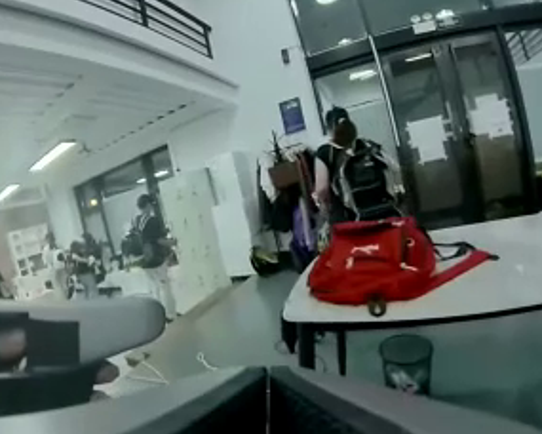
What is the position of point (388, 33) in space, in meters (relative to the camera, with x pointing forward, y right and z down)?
(3.323, 1.567, -2.448)

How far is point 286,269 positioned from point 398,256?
2.98 metres

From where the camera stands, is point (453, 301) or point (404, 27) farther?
point (404, 27)

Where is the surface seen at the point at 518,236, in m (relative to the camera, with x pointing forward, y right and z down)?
(0.776, 0.812, 0.060)

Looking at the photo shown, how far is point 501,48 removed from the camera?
2.83 m

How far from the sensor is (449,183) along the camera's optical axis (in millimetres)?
3379

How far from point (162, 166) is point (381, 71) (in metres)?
3.85

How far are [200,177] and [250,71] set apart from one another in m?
1.66

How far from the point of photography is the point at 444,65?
10.435 ft

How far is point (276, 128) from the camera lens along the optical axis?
3794mm

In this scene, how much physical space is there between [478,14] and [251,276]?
4639mm

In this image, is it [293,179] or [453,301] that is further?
[293,179]

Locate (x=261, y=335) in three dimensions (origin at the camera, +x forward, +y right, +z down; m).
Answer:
(2.115, -0.072, 0.920)

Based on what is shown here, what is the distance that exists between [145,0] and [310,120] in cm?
248.4

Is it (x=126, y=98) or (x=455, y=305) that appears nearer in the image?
(x=455, y=305)

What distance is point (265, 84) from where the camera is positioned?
3.76 metres

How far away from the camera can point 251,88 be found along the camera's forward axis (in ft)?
12.58

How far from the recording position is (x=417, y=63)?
3.31 m

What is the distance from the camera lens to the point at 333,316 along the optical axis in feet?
2.06

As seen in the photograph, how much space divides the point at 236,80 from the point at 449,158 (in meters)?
3.08

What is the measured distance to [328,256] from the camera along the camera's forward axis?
95.4cm
